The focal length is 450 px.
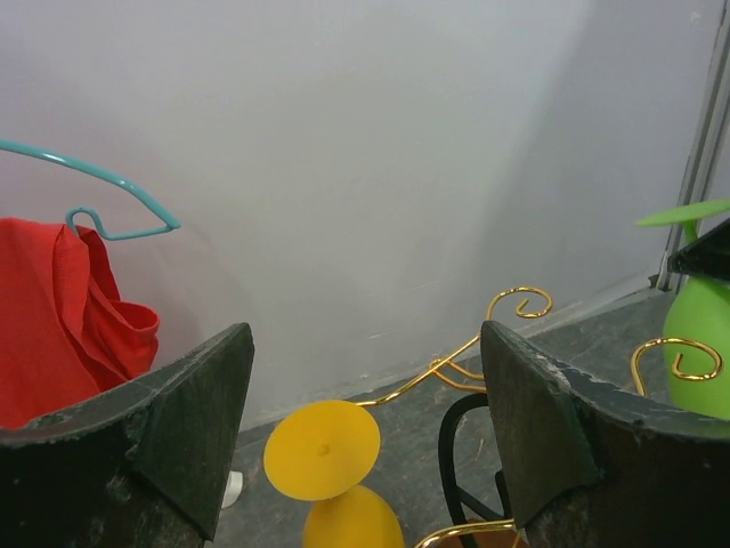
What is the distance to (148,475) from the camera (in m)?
0.078

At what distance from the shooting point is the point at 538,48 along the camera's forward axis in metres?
0.539

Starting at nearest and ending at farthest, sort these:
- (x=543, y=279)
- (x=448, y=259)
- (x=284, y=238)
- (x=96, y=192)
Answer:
(x=96, y=192), (x=284, y=238), (x=448, y=259), (x=543, y=279)

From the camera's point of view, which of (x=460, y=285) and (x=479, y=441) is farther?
(x=460, y=285)

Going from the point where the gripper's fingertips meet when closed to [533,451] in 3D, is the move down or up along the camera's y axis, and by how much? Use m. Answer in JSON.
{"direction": "down", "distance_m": 0.021}

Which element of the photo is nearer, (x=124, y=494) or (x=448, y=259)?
(x=124, y=494)

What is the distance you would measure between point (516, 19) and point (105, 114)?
1.498 feet

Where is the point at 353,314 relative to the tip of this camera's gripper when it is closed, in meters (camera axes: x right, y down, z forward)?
(-0.024, 0.037, 0.461)

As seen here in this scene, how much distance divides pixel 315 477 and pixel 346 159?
359 millimetres

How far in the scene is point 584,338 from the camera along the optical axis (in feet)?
2.369

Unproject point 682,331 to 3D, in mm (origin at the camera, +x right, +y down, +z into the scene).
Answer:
(252, 47, 358)

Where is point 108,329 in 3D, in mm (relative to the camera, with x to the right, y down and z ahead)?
(-222, 47, 372)

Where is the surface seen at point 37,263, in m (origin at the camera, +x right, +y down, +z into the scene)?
(-0.249, -0.008, 0.328)

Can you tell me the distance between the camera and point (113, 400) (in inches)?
3.33

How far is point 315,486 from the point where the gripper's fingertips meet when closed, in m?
0.152

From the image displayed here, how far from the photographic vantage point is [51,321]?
13.58 inches

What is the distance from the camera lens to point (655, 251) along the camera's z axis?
2.667 feet

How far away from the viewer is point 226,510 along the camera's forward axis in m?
0.526

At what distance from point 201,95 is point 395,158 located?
0.223 metres

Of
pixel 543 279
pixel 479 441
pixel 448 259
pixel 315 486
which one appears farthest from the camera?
pixel 543 279

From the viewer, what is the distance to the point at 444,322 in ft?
2.203

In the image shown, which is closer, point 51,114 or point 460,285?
point 51,114

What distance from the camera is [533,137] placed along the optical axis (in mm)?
591

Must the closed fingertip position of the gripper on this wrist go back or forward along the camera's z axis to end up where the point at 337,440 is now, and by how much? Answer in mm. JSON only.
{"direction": "forward", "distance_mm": 134}

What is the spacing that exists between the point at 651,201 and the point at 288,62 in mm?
634

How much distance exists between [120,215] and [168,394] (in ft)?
1.486

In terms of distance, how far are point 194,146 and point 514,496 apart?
45.3cm
